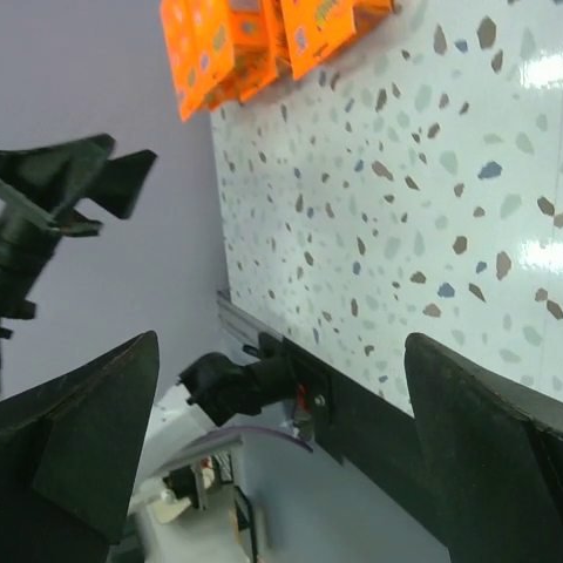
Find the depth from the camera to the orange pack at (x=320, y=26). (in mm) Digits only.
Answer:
384
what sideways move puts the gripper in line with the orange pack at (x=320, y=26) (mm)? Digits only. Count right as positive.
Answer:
31
